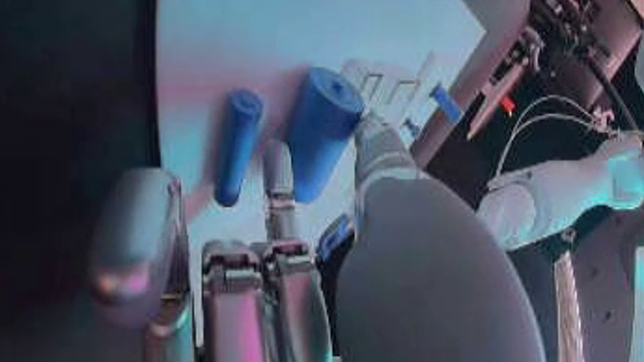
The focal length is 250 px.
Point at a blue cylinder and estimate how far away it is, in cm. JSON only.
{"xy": [245, 109], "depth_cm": 9.6}
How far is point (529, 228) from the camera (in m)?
0.355
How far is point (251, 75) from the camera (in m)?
0.103
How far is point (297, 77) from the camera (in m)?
0.125
